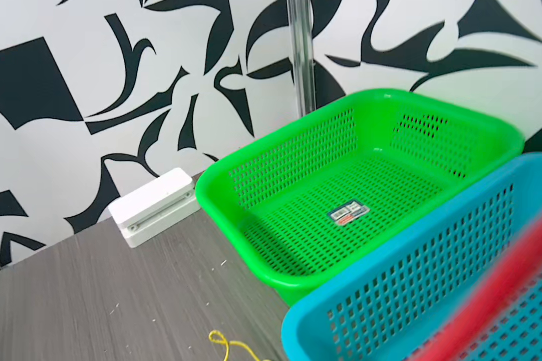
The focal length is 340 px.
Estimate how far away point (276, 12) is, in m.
0.683
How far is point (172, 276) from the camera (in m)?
0.487
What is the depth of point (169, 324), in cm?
42.6
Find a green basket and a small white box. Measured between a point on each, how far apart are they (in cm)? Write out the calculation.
Green basket: at (389, 150), depth ≈ 57.5 cm
Small white box: at (146, 211), depth ≈ 53.2 cm
Difference across the image ≈ 41.5 cm
Depth difference = 57.5 − 53.2 = 4.3 cm
Distance = √(difference across the image² + depth difference²) = √(41.5² + 4.3²) = 41.7 cm
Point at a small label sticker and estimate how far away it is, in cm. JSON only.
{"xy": [349, 211], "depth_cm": 49.6}
